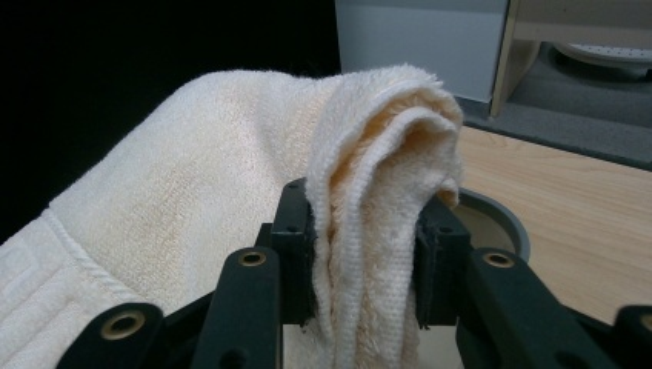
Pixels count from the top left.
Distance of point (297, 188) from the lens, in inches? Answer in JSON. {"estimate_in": 3.8}
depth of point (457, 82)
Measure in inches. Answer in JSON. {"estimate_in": 53.0}
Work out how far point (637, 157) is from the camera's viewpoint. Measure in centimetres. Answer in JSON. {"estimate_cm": 108.5}
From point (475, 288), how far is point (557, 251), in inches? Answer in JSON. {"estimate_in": 10.3}
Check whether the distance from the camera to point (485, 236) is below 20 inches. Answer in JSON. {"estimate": true}
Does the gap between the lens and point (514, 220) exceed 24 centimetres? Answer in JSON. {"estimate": false}
